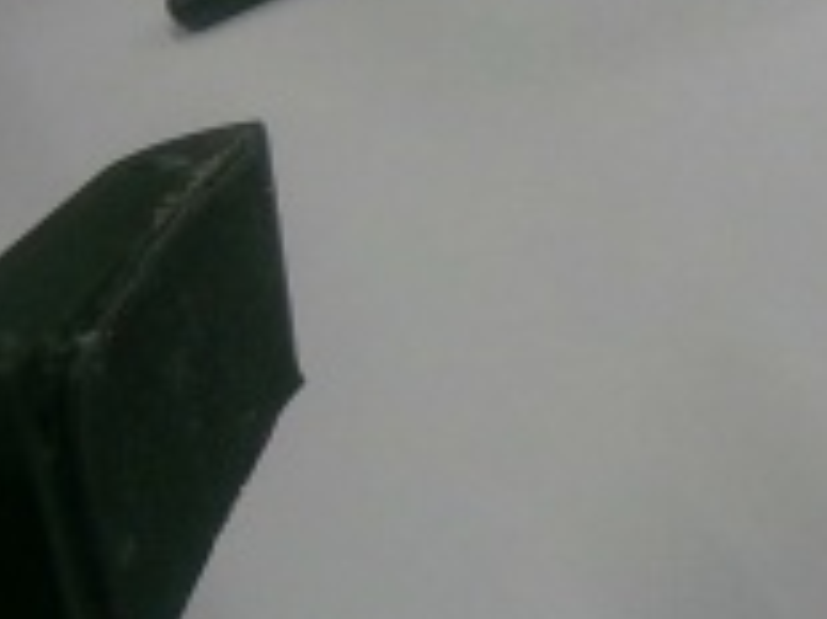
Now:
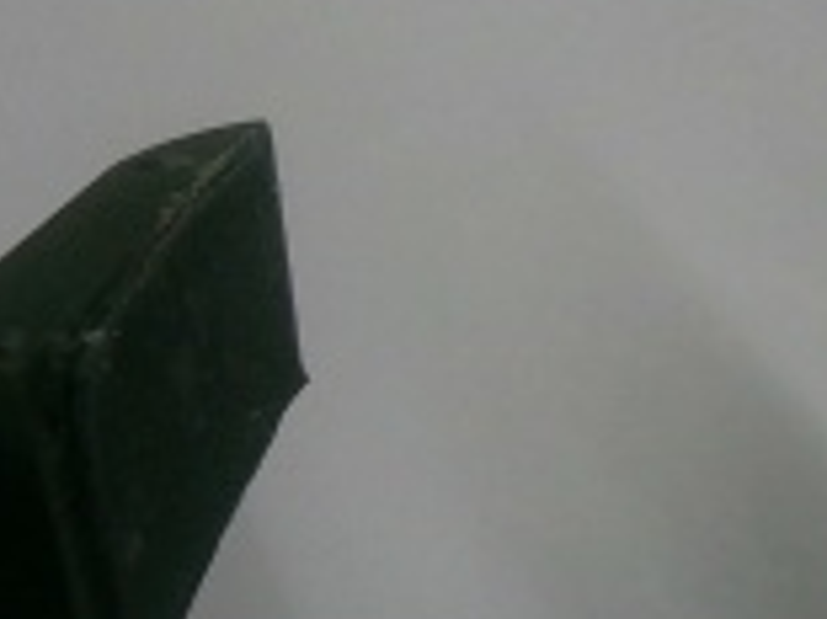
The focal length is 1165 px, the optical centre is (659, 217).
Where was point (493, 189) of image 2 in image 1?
[543, 472]
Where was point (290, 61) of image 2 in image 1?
[364, 363]
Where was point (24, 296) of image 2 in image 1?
on the gripper
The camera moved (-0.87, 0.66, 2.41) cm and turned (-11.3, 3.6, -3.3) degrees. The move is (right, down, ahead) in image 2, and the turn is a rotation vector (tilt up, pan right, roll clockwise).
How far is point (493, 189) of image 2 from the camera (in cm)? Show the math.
Match in image 1: (543, 472)
Lens distortion: small
Without the rotation = (543, 472) rotated by (11.3, -3.6, 3.3) degrees = (464, 230)
Parallax in y = 230 - 189 = 41 px
Pixels from centre = 230 - 217 = 13 px
Depth = (focal length * move down - pixels from centre * move ahead) / parallax = (1165 * 0.66 - 13 * 2.41) / 41 = (768.9 - 31.33) / 41 = 737.57 / 41 = 18.0 cm
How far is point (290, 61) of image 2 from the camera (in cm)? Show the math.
Match in image 1: (364, 363)
Lens distortion: small
Without the rotation = (364, 363) rotated by (11.3, -3.6, 3.3) degrees = (284, 113)
Parallax in y = 113 - 61 = 52 px
Pixels from centre = 113 - 217 = -104 px
Depth = (focal length * move down - pixels from centre * move ahead) / parallax = (1165 * 0.66 - (-104) * 2.41) / 52 = (768.9 - (-250.64)) / 52 = 1019.54 / 52 = 19.6 cm
